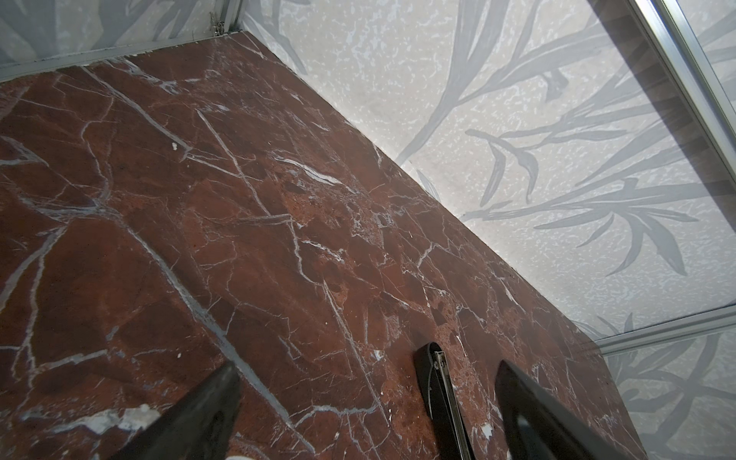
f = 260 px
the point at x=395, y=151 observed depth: 55.0 centimeters
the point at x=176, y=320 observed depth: 18.4 centimeters
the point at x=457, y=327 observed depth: 37.7 centimeters
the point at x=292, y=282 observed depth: 25.3 centimeters
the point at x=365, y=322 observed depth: 28.2 centimeters
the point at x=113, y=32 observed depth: 31.2 centimeters
